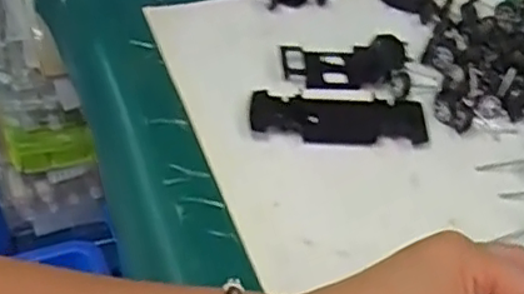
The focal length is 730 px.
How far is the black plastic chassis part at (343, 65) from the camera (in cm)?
55.9
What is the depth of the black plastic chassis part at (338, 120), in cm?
51.7
